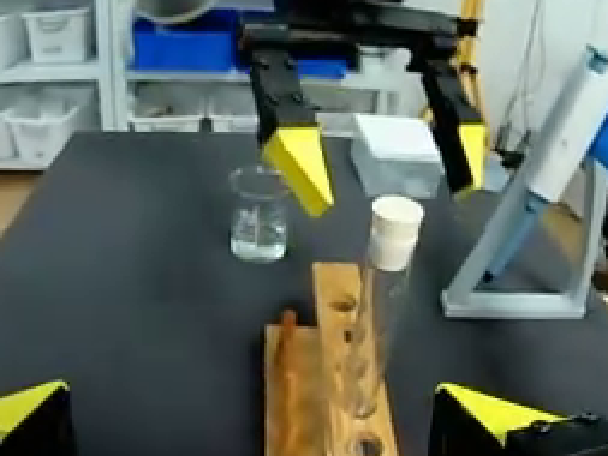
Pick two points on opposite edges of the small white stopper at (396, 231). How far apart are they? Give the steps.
Real span ~ 3.3 cm
Opposite edges: (392, 271), (400, 197)
Span in the image = sqrt((400 - 392)**2 + (271 - 197)**2) = 74 px
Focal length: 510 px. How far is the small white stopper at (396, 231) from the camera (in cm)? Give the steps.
Depth = focal length * real span / span in the image = 510 * 3.3 / 74 = 22.7 cm
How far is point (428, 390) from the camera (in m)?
0.381
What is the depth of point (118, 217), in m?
0.586
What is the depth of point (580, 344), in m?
0.417
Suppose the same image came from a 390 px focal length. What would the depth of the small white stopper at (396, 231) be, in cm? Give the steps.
Depth = focal length * real span / span in the image = 390 * 3.3 / 74 = 17.4 cm
